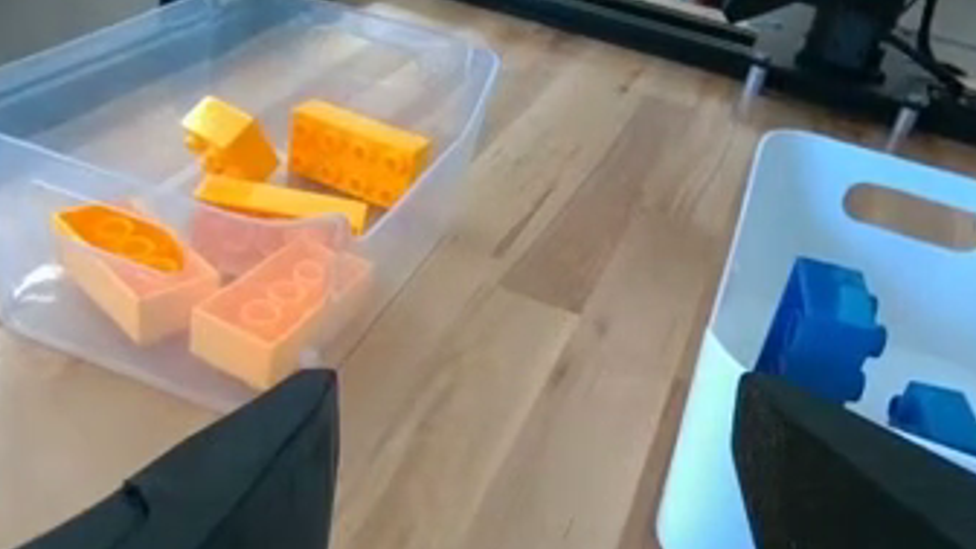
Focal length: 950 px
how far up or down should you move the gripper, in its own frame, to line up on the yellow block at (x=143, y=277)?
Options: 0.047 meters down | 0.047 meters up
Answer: 0.047 meters down
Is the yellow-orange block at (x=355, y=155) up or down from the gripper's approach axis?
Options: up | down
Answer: down
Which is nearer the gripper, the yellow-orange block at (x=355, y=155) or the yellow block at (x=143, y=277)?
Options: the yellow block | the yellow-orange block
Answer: the yellow block
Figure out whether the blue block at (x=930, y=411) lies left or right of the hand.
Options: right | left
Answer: right
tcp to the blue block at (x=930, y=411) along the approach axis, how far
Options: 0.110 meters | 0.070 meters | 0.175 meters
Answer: 0.175 meters
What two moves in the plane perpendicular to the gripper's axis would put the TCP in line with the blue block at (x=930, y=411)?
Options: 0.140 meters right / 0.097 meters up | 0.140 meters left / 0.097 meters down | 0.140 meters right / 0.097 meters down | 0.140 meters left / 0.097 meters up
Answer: 0.140 meters right / 0.097 meters down
